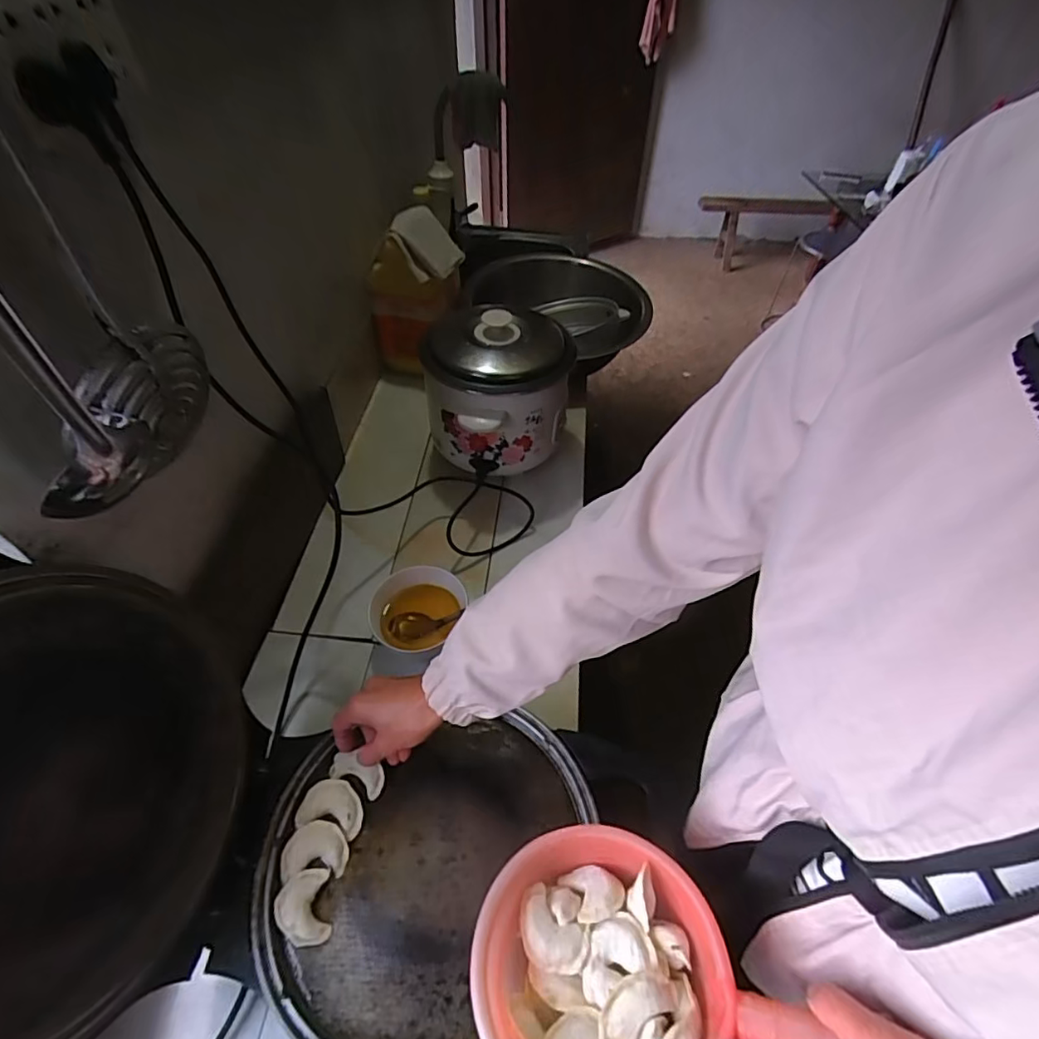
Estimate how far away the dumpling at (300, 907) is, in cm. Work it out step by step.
Opposite edges: (302, 870), (302, 948)
Actual span ≈ 7.1 cm
Apparent span = 948 - 870 = 78 px
Focal length ≈ 540 px
Distance = focal length × actual span / apparent span = 540 × 7.1 / 78 = 49.2 cm
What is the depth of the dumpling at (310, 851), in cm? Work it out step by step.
Opposite edges: (281, 852), (349, 852)
Actual span ≈ 6.6 cm
Apparent span = 349 - 281 = 68 px
Distance = focal length × actual span / apparent span = 540 × 6.6 / 68 = 52.4 cm
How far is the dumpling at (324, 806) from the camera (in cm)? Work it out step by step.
Opposite edges: (295, 813), (363, 813)
Actual span ≈ 6.9 cm
Apparent span = 363 - 295 = 68 px
Distance = focal length × actual span / apparent span = 540 × 6.9 / 68 = 54.8 cm
